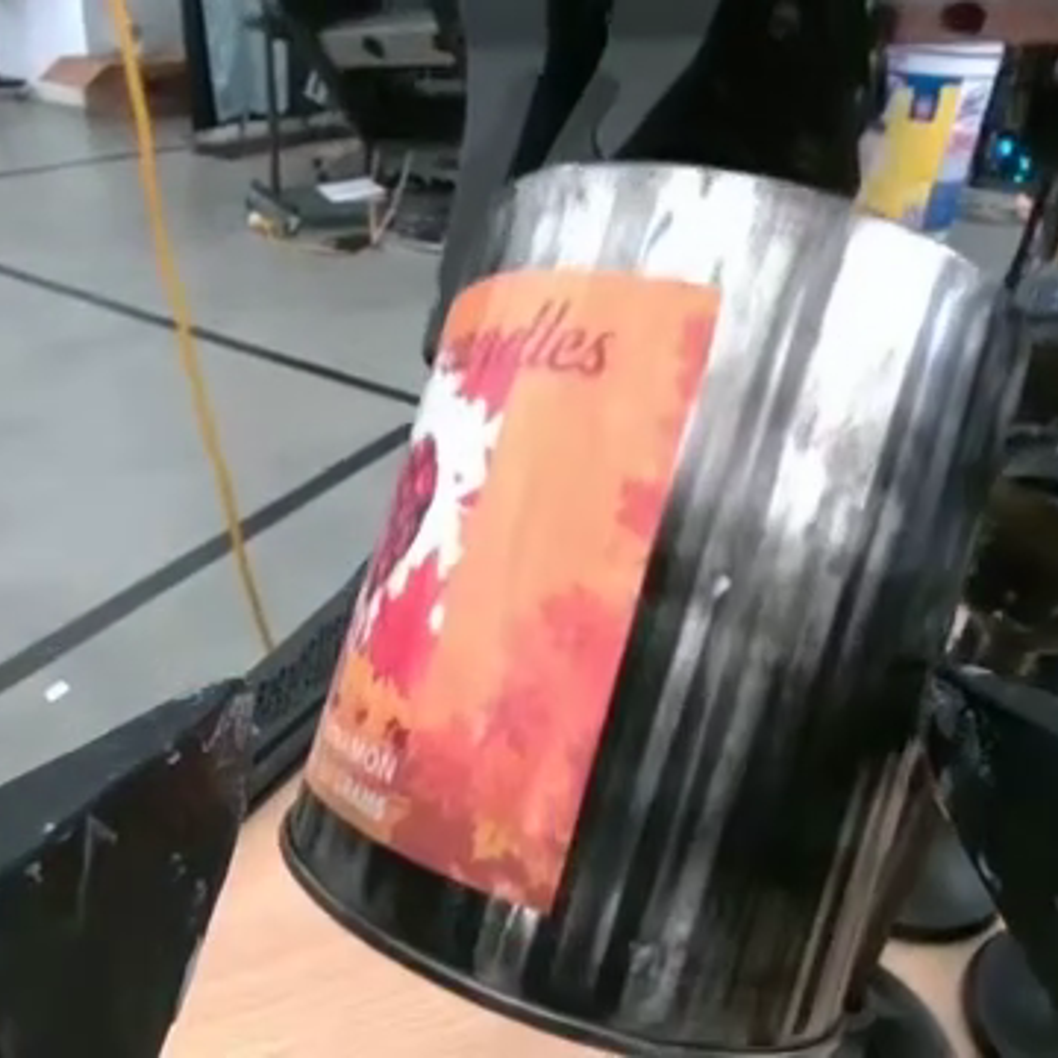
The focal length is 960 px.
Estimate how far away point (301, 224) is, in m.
4.22
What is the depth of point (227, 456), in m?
2.50
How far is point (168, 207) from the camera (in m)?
4.42
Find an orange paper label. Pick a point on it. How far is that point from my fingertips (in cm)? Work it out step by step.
Where the fingertips would meet: pixel (581, 705), depth ≈ 11.0 cm
Orange paper label: pixel (495, 612), depth ≈ 9.6 cm
Forward = object depth − fingertip depth = 9.6 − 11.0 = -1.4 cm
Right of the fingertips ≈ -1.0 cm
Down from the fingertips ≈ -1.2 cm
Distance = √(forward² + right² + down²) = √((-1.4)² + (-1.0)² + (-1.2)²) = 2.1 cm
